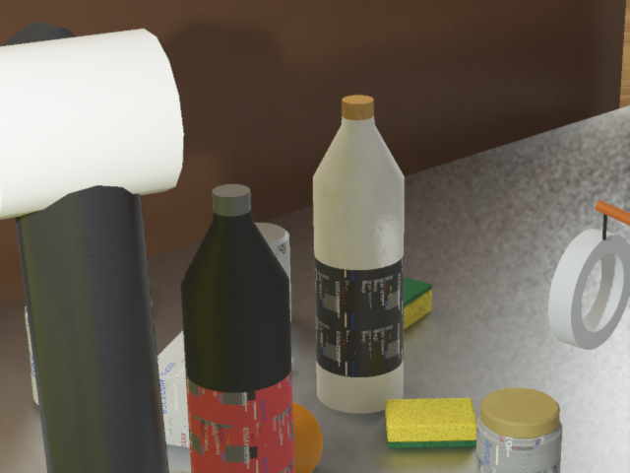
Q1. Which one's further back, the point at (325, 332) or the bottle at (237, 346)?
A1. point at (325, 332)

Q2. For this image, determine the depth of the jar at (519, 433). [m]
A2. 1.24

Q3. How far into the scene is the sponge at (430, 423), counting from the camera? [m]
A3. 1.38

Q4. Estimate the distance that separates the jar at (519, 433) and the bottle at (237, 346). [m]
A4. 0.26

